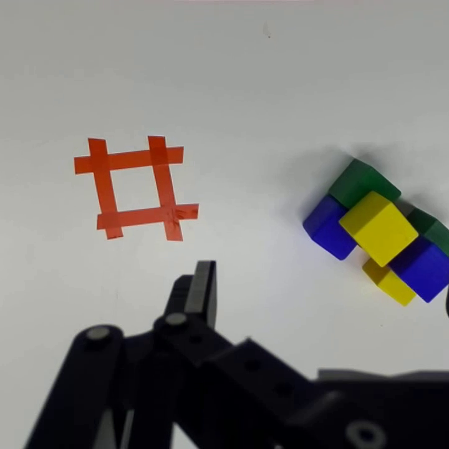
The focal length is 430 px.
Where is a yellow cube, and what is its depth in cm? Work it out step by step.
Pixel: (374, 222)
Endpoints: (357, 203), (401, 251)
Span in the image = √((401 − 357)² + (251 − 203)²) = 65 px
True span ≈ 6.5 cm
Depth = focal length × true span / span in the image = 430 × 6.5 / 65 = 43.0 cm
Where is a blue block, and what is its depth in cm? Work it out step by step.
Pixel: (327, 232)
Endpoints: (313, 211), (355, 245)
Span in the image = √((355 − 313)² + (245 − 211)²) = 54 px
True span ≈ 6.2 cm
Depth = focal length × true span / span in the image = 430 × 6.2 / 54 = 49.4 cm
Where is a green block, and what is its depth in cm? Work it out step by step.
Pixel: (360, 179)
Endpoints: (351, 208), (380, 173)
Span in the image = √((380 − 351)² + (208 − 173)²) = 45 px
True span ≈ 4.7 cm
Depth = focal length × true span / span in the image = 430 × 4.7 / 45 = 44.9 cm
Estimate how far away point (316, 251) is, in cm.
53.1
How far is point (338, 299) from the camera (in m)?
0.556
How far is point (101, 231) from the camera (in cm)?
49.4
